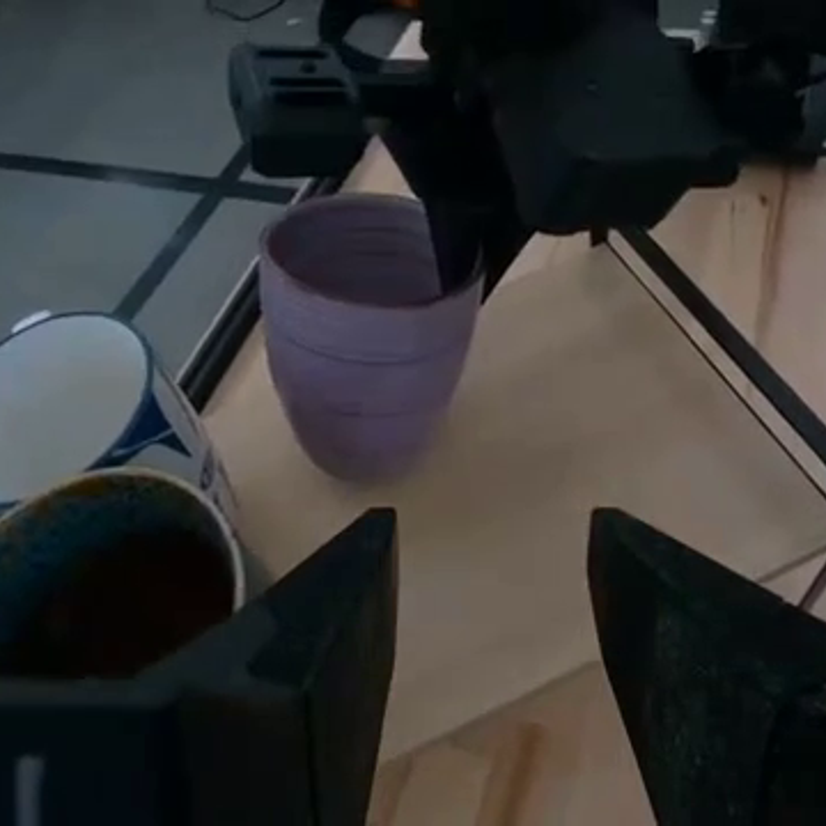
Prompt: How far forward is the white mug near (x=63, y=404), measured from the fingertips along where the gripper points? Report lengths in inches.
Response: 5.6 in

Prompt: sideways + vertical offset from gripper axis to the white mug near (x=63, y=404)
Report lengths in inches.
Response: Left: 5.5 in / down: 1.0 in

